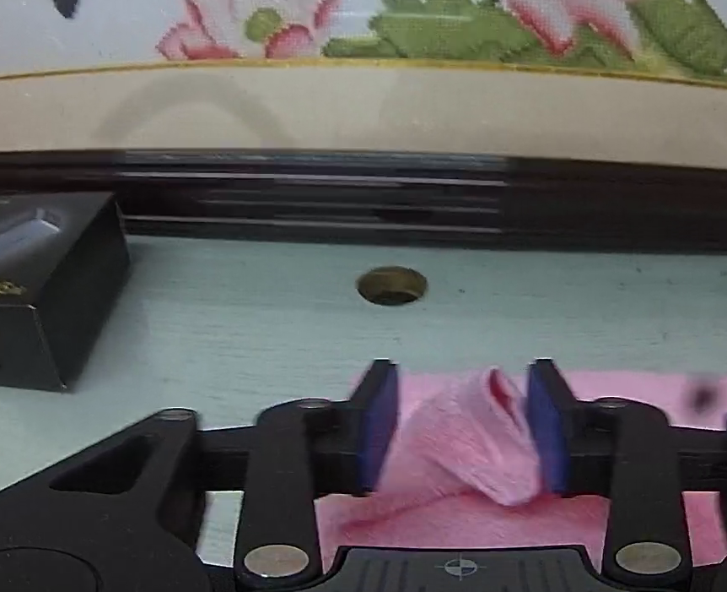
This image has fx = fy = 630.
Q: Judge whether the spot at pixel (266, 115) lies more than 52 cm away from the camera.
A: no
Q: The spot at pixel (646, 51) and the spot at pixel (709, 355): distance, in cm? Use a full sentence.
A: The vector from the spot at pixel (646, 51) to the spot at pixel (709, 355) has a length of 15.7 cm.
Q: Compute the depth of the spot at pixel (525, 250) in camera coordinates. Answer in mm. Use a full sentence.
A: The distance between the lens and the spot at pixel (525, 250) is 329 mm.
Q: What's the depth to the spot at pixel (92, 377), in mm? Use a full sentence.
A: Seen from the camera, the spot at pixel (92, 377) lies at a depth of 257 mm.
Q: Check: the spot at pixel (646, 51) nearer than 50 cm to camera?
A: yes
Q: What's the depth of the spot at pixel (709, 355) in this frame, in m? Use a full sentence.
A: From where the picture was taken, the spot at pixel (709, 355) is about 0.252 m away.
